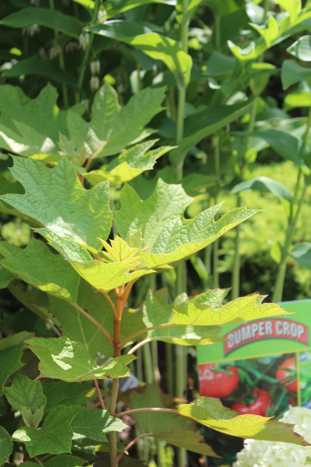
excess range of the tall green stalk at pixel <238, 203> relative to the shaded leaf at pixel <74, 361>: 42.8 cm
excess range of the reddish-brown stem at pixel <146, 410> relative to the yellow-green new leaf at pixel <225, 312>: 8.8 cm
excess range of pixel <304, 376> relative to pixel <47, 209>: 24.0 cm
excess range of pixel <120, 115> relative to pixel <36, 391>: 12.5 cm
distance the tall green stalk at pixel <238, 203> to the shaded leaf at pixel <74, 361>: 50.6 cm
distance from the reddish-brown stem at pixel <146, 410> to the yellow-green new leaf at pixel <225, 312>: 16.5 cm
